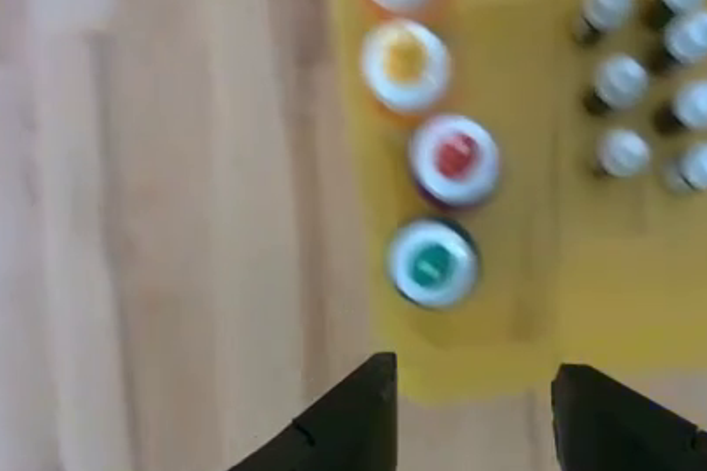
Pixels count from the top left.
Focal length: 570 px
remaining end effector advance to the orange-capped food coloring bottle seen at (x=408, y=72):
10.1 centimetres
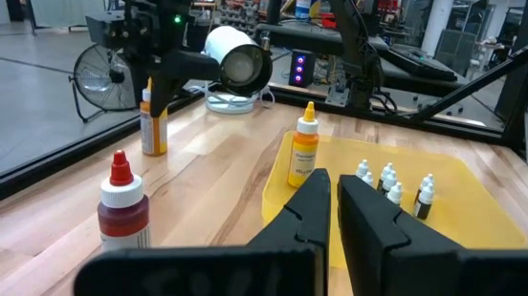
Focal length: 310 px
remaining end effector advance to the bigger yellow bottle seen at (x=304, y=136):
25.8 centimetres
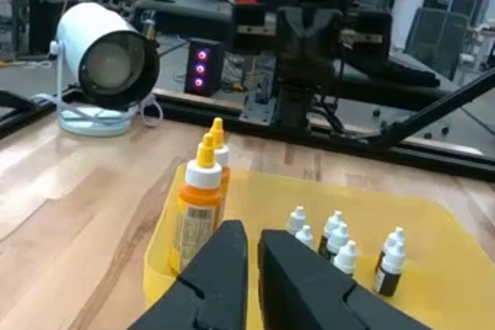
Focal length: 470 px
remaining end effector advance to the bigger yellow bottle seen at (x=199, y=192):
23.5 centimetres
